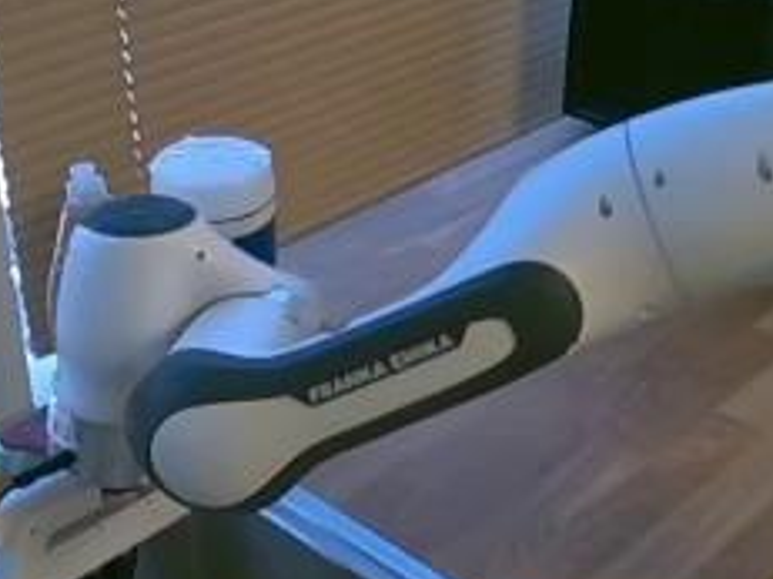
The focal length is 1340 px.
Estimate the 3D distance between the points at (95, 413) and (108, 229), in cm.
11.9
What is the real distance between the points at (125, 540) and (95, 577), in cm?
3.3
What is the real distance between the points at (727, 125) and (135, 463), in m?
0.413
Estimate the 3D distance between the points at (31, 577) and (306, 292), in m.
0.251
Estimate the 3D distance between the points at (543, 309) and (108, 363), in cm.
27.4
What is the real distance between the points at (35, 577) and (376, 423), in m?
0.273
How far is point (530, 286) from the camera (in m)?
0.692
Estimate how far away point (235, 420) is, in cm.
72.0
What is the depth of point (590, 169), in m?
0.717
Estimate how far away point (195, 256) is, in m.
0.803
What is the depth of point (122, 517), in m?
0.904
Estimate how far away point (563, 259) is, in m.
0.702
